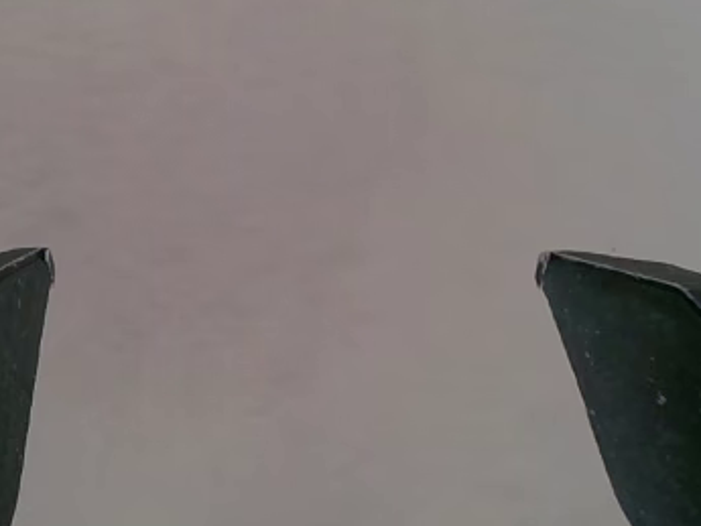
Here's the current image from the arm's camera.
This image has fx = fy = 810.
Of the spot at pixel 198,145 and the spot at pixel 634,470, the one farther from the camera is the spot at pixel 198,145.
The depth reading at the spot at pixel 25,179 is 20.7 cm.
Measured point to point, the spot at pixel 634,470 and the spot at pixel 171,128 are 16.9 cm apart.
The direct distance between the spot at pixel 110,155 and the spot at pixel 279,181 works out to 4.9 cm.
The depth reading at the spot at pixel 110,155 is 21.8 cm.
